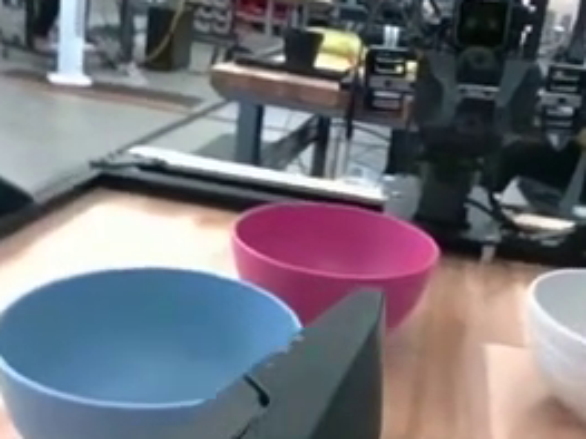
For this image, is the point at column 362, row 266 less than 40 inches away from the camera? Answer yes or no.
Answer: Yes
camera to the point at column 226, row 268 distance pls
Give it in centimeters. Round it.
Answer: 65 centimeters
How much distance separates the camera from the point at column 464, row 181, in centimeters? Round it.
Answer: 74 centimeters
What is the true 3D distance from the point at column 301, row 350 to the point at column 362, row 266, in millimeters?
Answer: 519 millimeters
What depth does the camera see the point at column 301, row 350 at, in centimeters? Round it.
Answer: 8 centimeters
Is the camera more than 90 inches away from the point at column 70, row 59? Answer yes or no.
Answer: Yes
